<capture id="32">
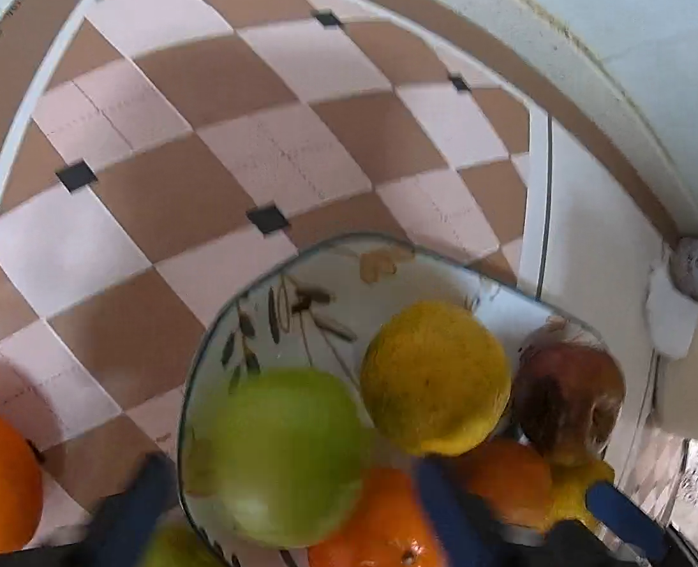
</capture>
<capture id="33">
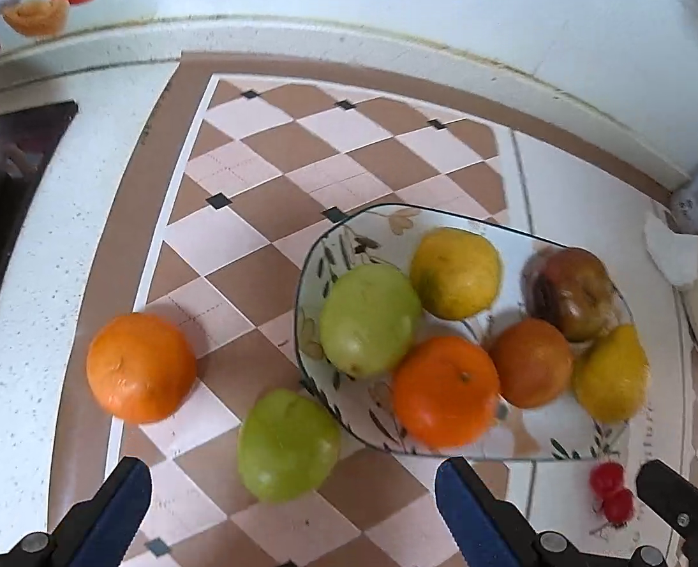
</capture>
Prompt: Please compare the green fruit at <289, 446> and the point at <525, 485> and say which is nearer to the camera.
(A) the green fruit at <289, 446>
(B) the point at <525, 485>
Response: A

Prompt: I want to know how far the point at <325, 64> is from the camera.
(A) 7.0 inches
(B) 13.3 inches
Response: B

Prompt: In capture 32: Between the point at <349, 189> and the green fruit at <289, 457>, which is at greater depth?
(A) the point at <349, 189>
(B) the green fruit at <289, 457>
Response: A

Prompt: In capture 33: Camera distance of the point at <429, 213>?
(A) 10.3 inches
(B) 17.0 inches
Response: A

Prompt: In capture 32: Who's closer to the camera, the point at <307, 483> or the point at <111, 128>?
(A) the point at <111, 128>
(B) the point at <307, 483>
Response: B

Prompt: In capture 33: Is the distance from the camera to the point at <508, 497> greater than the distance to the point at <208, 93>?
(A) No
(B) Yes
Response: A

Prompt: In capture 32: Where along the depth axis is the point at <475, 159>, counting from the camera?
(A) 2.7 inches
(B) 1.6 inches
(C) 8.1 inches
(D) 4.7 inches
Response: C

